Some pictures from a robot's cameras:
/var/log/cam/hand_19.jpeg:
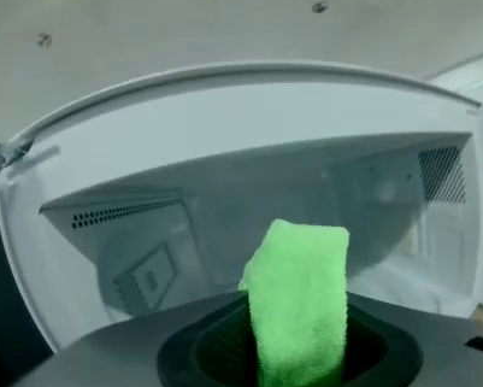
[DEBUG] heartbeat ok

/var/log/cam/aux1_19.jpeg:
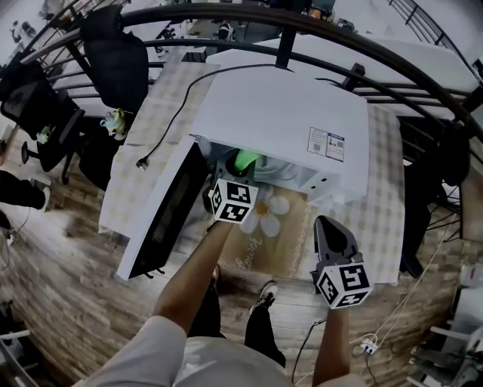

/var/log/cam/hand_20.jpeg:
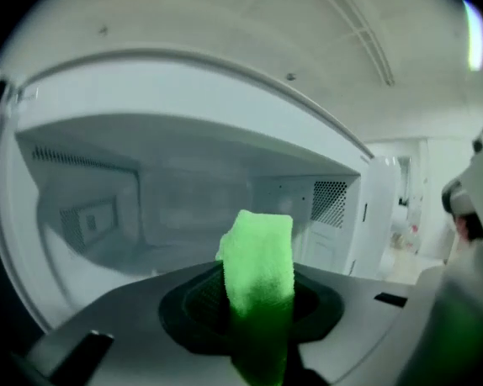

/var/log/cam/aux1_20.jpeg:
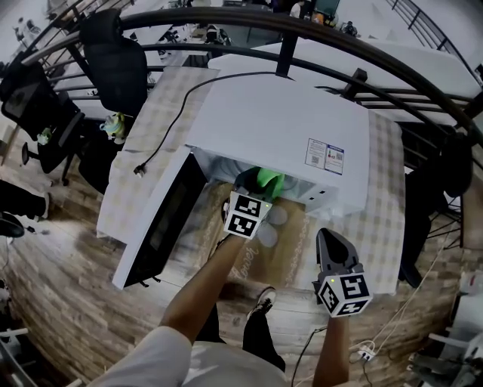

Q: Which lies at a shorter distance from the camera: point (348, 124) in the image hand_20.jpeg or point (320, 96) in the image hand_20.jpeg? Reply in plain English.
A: Point (348, 124) in the image hand_20.jpeg is nearer the lens.
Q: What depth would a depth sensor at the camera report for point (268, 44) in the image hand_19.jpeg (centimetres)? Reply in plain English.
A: It's roughly 291 centimetres from the lens.
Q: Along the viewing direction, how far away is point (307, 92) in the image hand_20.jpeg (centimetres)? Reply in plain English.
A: 267 centimetres, roughly.
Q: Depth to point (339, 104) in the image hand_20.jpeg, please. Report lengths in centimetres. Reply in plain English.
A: Point (339, 104) in the image hand_20.jpeg sits about 227 centimetres away.
